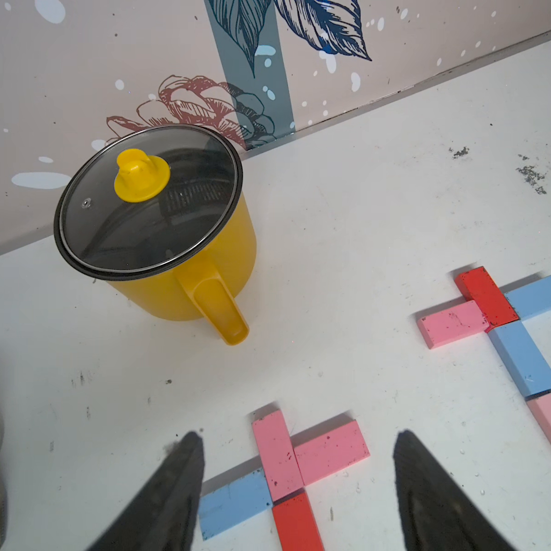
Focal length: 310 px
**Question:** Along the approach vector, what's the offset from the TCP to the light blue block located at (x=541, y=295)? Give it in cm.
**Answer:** About 20.6 centimetres, forward only.

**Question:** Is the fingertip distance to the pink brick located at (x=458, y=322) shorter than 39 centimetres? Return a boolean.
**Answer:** True

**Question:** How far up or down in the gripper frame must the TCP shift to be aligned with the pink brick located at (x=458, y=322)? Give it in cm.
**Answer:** The TCP, moving up or down in the tool frame to center on the pink brick located at (x=458, y=322), needs to go 9.5 centimetres down.

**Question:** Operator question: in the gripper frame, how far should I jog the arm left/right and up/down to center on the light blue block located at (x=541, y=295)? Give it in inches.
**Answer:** It's 9.8 inches right and 3.0 inches down in the gripper's frame.

